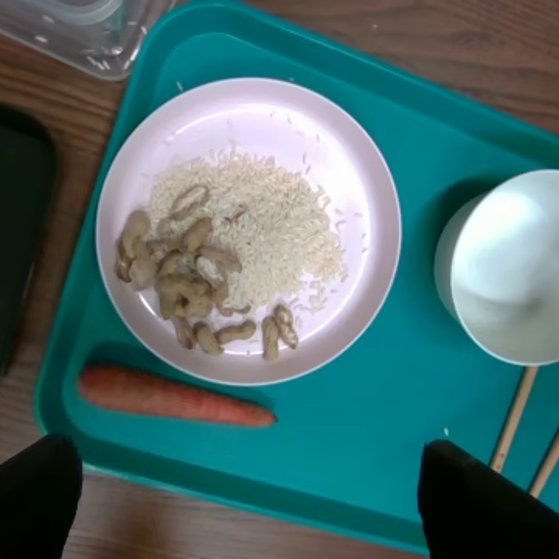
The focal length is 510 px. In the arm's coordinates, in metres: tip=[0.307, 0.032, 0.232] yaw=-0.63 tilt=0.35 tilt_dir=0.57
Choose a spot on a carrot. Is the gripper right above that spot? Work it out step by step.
Carrot: pixel (120, 388)
Where the gripper would land: (203, 289)
Offset right in the image ≈ -0.050 m
Offset up in the image ≈ -0.060 m
Image right, in the arm's axes = (cos(yaw), sin(yaw)) = (cos(-0.63), sin(-0.63)) = (0.808, -0.589)
Image up, in the arm's axes = (-sin(yaw), cos(yaw)) = (0.589, 0.808)
Move = offset right × image right + offset up × image up = -0.050 × (0.808, -0.589) + (-0.060) × (0.589, 0.808) = (-0.076, -0.019) m
Target = tip + move = (0.307, 0.032) + (-0.076, -0.019) = (0.231, 0.013) m
Length of the move = √((-0.076)² + (-0.019)²) = 0.078 m
Lined up (within 0.02 m)? 0.078 ≥ 0.02, so no
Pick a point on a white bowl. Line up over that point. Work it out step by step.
White bowl: pixel (534, 239)
Where the gripper would land: (203, 289)
Offset right in the image ≈ 0.227 m
Offset up in the image ≈ 0.031 m
Image right, in the arm's axes = (cos(yaw), sin(yaw)) = (cos(-0.63), sin(-0.63)) = (0.808, -0.589)
Image up, in the arm's axes = (-sin(yaw), cos(yaw)) = (0.589, 0.808)
Move = offset right × image right + offset up × image up = 0.227 × (0.808, -0.589) + 0.031 × (0.589, 0.808) = (0.202, -0.109) m
Target = tip + move = (0.307, 0.032) + (0.202, -0.109) = (0.509, -0.077) m
Length of the move = √(0.202² + (-0.109)²) = 0.230 m
Lined up before moving (within 0.02 m)? 0.230 ≥ 0.02, so no
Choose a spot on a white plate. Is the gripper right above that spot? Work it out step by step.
White plate: pixel (261, 117)
Where the gripper would land: (203, 289)
Offset right in the image ≈ 0.036 m
Offset up in the image ≈ 0.105 m
Image right, in the arm's axes = (cos(yaw), sin(yaw)) = (cos(-0.63), sin(-0.63)) = (0.808, -0.589)
Image up, in the arm's axes = (-sin(yaw), cos(yaw)) = (0.589, 0.808)
Move = offset right × image right + offset up × image up = 0.036 × (0.808, -0.589) + 0.105 × (0.589, 0.808) = (0.091, 0.064) m
Target = tip + move = (0.307, 0.032) + (0.091, 0.064) = (0.398, 0.096) m
Length of the move = √(0.091² + 0.064²) = 0.111 m
Lined up (within 0.02 m)? 0.111 ≥ 0.02, so no
